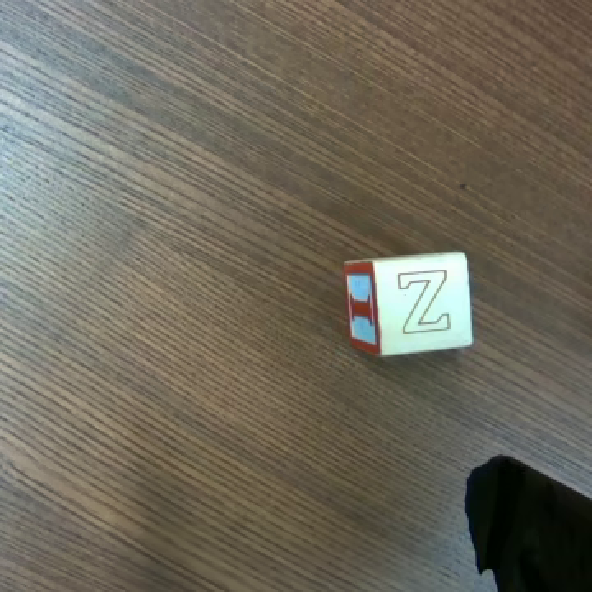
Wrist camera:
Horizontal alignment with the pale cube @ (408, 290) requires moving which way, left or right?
Right.

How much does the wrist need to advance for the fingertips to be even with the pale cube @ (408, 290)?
77 mm.

